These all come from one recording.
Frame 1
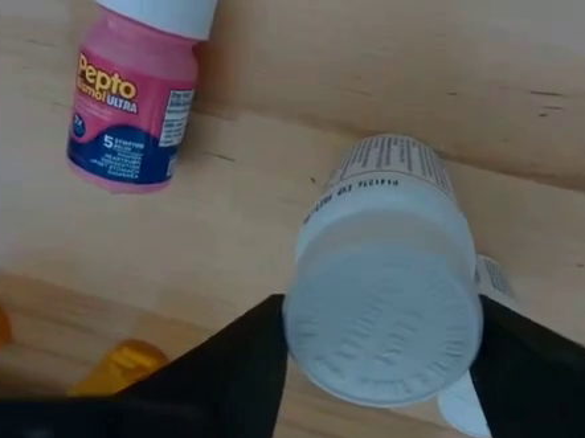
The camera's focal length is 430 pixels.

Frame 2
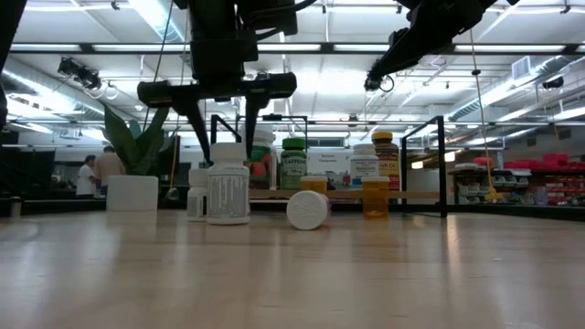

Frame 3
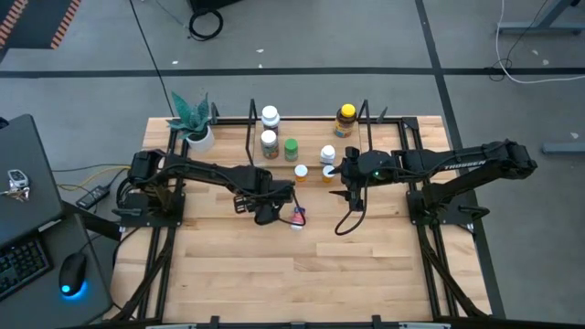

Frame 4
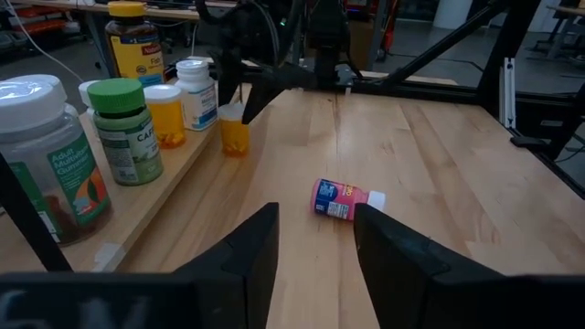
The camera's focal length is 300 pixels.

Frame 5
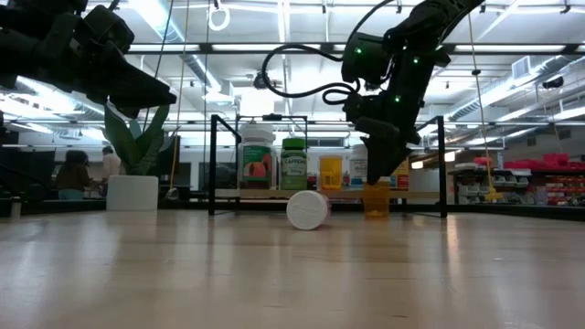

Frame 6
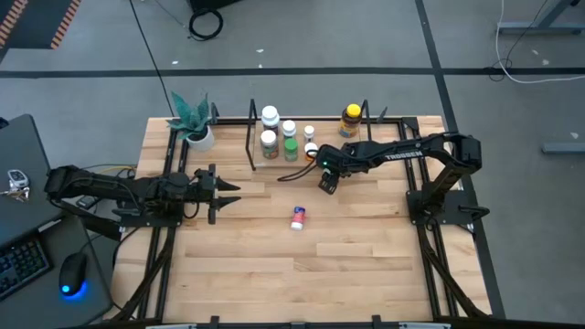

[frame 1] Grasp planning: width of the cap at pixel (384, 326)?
4.1 cm.
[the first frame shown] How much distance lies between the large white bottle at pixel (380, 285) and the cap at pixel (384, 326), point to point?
0.9 cm.
